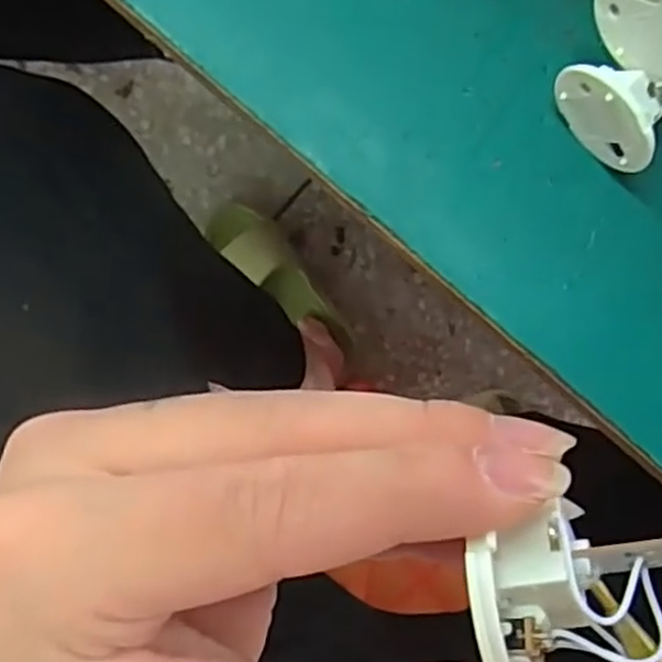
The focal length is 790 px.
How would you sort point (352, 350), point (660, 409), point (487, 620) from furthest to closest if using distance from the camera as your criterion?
point (352, 350), point (660, 409), point (487, 620)

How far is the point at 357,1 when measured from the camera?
10.81 inches

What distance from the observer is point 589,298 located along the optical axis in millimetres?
262

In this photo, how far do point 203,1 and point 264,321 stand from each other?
0.49 metres

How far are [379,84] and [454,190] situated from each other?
0.04m

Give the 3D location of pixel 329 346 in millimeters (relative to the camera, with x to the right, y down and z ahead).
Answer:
(0, 20, 942)

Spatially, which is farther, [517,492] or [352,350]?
[352,350]

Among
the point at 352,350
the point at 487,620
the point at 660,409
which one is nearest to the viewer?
the point at 487,620

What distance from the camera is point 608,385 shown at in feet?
0.84

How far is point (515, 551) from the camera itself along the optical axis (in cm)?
12.3

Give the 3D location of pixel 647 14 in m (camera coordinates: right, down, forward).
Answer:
(0.092, -0.091, 0.224)

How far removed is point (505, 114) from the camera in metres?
0.27

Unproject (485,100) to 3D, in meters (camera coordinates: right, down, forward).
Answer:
(0.053, -0.078, 0.268)

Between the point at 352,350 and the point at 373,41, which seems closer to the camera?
the point at 373,41

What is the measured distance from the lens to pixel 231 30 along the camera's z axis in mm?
277

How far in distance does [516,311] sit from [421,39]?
0.321ft

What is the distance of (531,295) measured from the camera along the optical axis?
262mm

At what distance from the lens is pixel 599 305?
0.26 m

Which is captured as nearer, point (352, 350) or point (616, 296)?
point (616, 296)

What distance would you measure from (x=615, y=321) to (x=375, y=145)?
0.10 m

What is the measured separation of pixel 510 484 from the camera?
11.6 centimetres

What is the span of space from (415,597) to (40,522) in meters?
0.43

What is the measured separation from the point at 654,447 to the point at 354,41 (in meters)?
0.17
